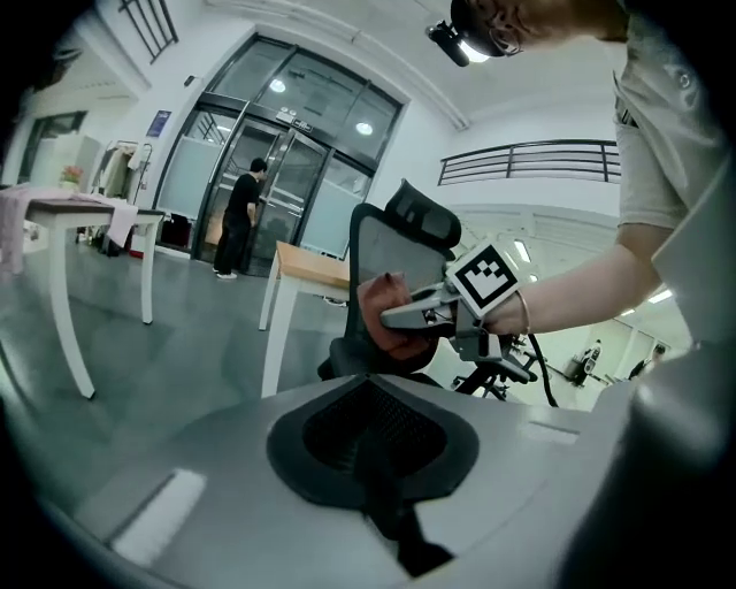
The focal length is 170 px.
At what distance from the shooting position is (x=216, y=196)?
1.981 m

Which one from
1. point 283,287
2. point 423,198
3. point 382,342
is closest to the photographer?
point 382,342

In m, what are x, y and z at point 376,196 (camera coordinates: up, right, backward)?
(1.747, 0.169, -2.973)

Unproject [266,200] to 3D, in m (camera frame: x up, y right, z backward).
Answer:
(1.434, -1.608, -2.361)

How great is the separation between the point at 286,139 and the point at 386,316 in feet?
11.156

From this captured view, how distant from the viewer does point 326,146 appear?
2.480m

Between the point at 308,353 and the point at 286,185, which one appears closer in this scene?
the point at 308,353

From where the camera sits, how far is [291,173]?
239.8 centimetres

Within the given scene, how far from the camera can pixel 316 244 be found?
3.006 m

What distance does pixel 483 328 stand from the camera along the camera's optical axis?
0.185 meters

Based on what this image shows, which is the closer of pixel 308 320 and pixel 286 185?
pixel 308 320

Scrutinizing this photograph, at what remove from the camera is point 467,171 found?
277.9 centimetres

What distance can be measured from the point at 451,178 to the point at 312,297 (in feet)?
11.983

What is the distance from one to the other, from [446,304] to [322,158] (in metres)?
3.393

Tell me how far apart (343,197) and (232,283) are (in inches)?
91.57

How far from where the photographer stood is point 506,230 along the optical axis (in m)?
3.217

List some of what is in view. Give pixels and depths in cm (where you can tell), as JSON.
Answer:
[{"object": "wooden table", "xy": [312, 268], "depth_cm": 51.1}, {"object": "cloth", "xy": [384, 333], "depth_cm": 26.8}, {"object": "white table", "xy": [69, 220]}]

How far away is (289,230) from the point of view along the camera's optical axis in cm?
269.7
